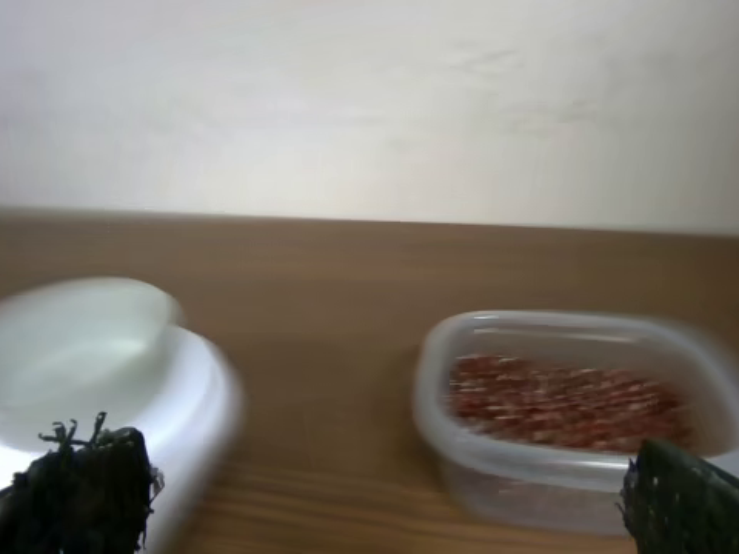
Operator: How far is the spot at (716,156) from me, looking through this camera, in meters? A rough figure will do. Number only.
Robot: 0.53
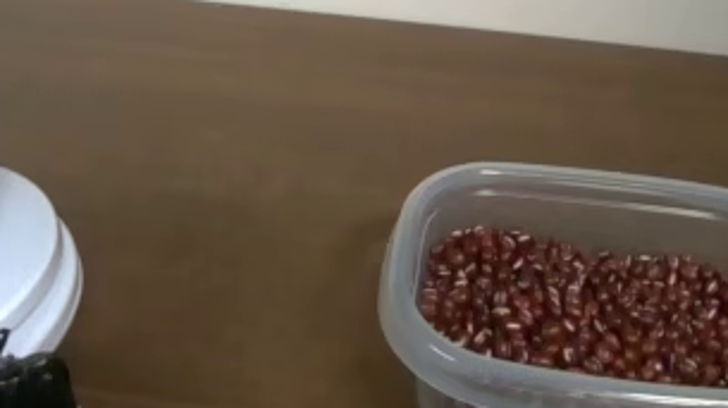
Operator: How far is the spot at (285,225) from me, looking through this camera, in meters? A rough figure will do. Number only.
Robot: 0.40
